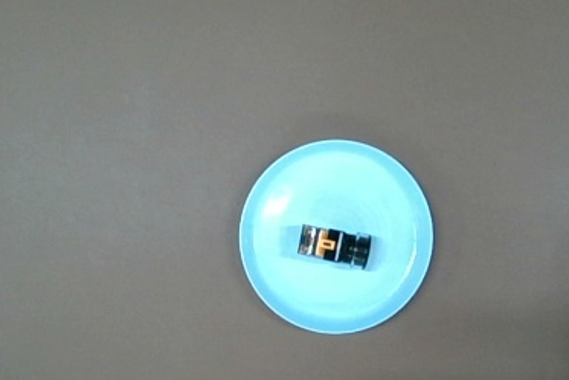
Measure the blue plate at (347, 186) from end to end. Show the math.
True span ≈ 18.6 cm
Opposite edges: (336, 139), (336, 333)
Span in the image = 333 - 139 = 194 px
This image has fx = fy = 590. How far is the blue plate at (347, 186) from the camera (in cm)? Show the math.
Depth = focal length · true span / span in the image = 590 · 18.6 / 194 = 56.6 cm
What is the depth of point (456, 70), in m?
0.573
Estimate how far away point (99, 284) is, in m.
0.592
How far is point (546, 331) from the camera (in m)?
0.586
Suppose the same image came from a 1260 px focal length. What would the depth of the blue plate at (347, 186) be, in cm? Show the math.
Depth = focal length · true span / span in the image = 1260 · 18.6 / 194 = 120.8 cm
